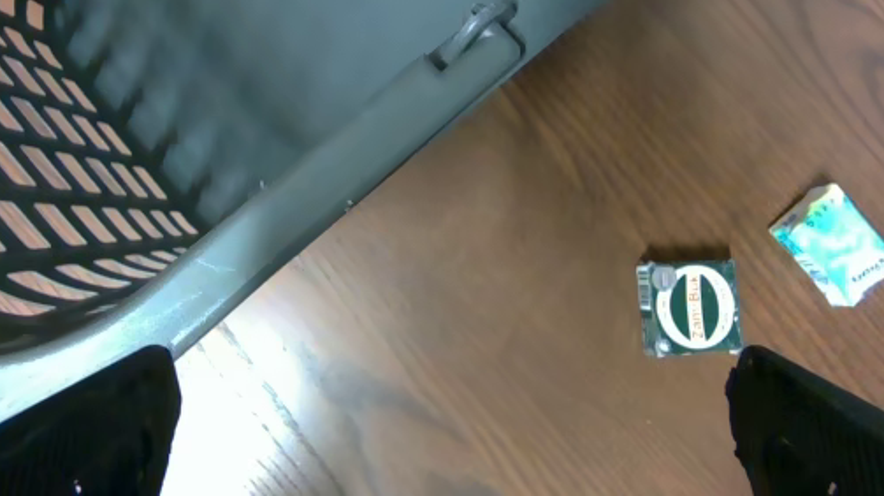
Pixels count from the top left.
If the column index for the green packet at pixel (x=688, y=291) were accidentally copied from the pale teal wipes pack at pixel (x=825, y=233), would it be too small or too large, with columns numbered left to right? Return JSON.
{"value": "too large"}
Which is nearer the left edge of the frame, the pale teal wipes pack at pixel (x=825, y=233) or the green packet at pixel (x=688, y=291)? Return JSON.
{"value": "the green packet"}
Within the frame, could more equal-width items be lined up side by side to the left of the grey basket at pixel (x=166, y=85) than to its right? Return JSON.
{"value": "no"}
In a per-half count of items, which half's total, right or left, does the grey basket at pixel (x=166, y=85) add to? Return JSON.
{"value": "left"}
